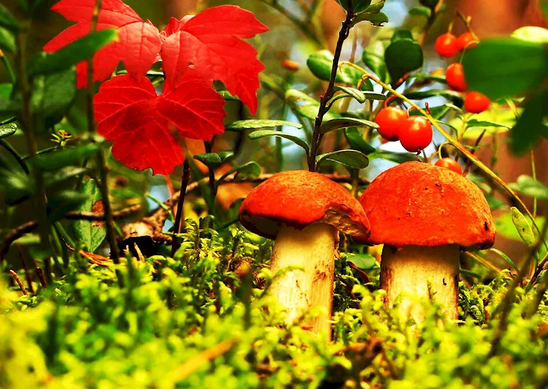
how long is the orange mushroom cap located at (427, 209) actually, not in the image around 1.5 inches
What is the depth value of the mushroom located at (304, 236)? The mushroom located at (304, 236) sits about 8.4 inches away.
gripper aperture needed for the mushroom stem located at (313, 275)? Something like 0.7 inches.
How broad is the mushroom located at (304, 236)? Approximately 1.4 inches.
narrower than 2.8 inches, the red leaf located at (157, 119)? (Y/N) Y
